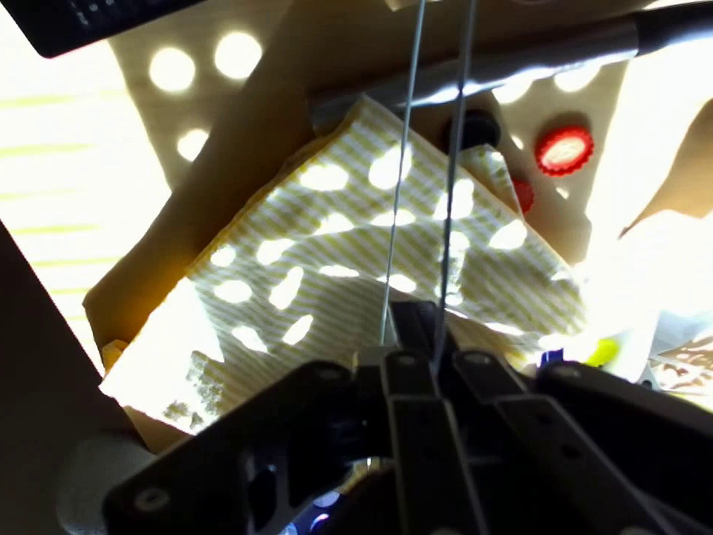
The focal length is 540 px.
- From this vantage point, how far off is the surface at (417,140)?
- 28.7 cm
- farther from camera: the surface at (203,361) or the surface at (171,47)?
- The surface at (203,361)
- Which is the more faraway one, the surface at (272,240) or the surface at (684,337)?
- The surface at (684,337)
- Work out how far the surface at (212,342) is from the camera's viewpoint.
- 39.9 cm
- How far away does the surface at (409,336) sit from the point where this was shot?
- 14.6 cm
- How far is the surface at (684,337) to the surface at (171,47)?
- 41.6 cm
